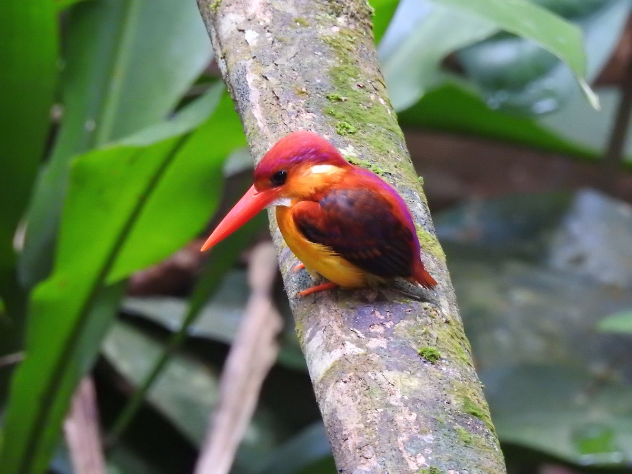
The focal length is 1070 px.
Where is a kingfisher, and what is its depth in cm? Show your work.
Position in the image: (331, 216)
Opposite edges: (255, 170), (435, 280)
Span in pixels = √((435 - 255)² + (280 - 170)²) = 211 px
Real span ≈ 8.2 cm
Depth = focal length × real span / span in pixels = 1070 × 8.2 / 211 = 41.6 cm
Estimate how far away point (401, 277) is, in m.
0.410
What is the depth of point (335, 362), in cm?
37.7
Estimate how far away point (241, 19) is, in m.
0.504
